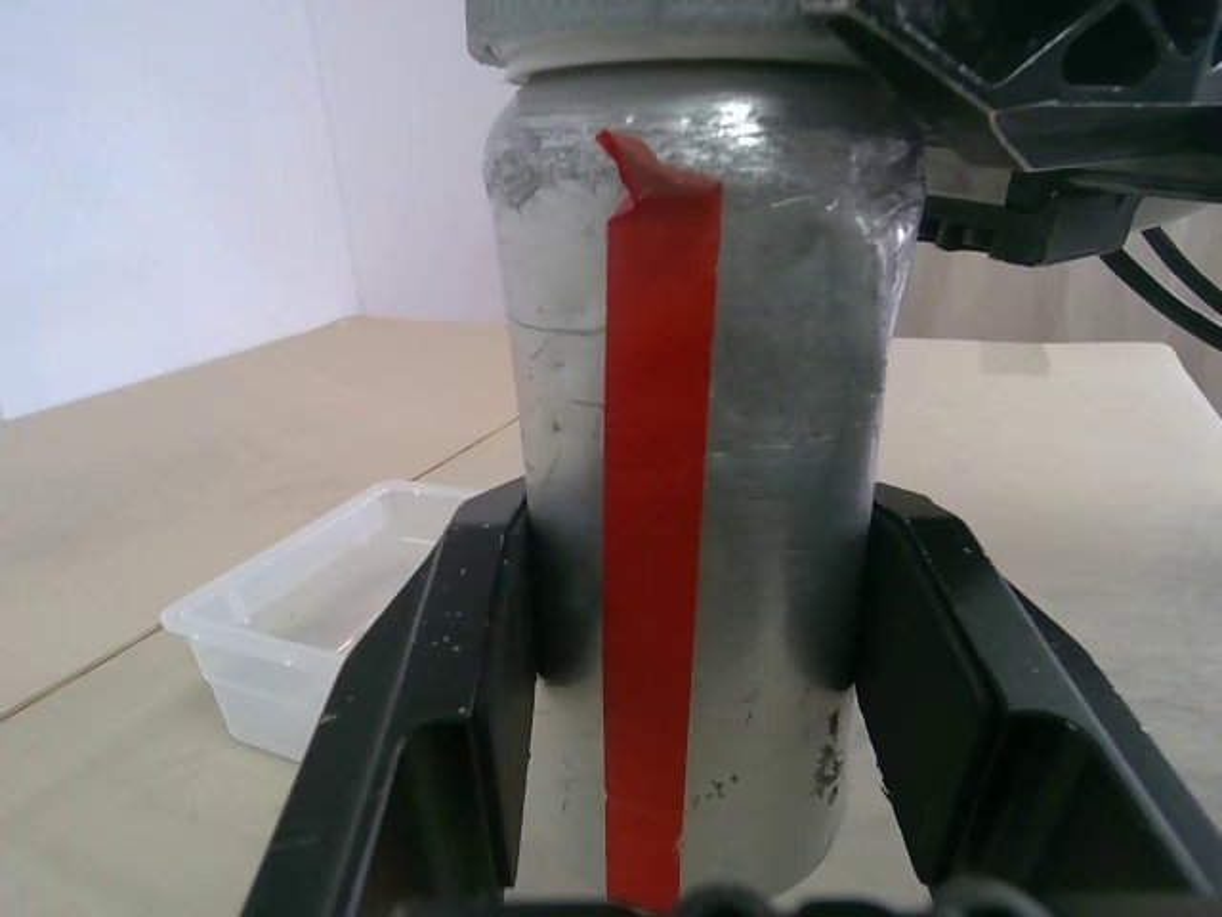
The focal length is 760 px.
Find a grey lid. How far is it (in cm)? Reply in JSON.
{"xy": [524, 37], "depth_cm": 6.3}
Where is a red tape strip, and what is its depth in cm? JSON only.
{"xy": [663, 234], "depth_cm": 6.1}
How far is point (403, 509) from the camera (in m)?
0.296
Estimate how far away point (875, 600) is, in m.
0.081
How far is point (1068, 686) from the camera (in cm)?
6.2
